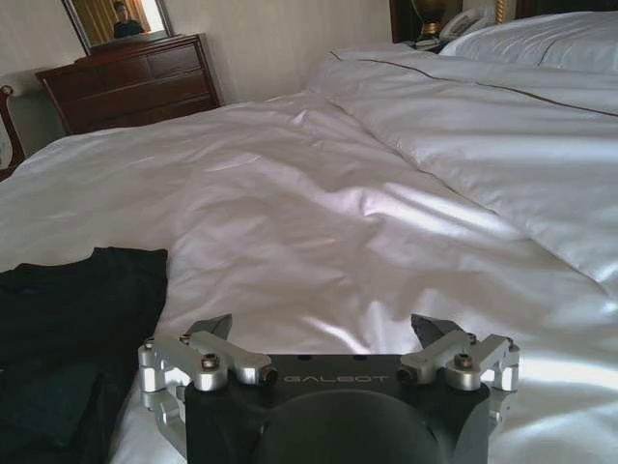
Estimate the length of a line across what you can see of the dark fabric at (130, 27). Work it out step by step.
True span ≈ 20.9 cm
Opposite edges: (114, 31), (140, 25)
Span in the image = √((140 - 114)² + (31 - 25)²) = 27 px
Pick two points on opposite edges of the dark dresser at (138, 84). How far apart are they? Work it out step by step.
True span ≈ 113.2 cm
Opposite edges: (55, 104), (208, 68)
Span in the image = √((208 - 55)² + (104 - 68)²) = 157 px
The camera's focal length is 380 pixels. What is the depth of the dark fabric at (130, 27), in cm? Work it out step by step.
Distance = focal length · true span / span in the image = 380 · 20.9 / 27 = 294.1 cm
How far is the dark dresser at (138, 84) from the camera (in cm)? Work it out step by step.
Distance = focal length · true span / span in the image = 380 · 113.2 / 157 = 274.0 cm
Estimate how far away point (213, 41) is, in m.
3.086
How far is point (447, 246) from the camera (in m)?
0.459
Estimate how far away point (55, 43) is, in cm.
291.5
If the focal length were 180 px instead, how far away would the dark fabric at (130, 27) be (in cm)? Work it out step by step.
Distance = focal length · true span / span in the image = 180 · 20.9 / 27 = 139.3 cm
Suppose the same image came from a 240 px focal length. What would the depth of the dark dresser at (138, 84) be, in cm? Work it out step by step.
Distance = focal length · true span / span in the image = 240 · 113.2 / 157 = 173.0 cm
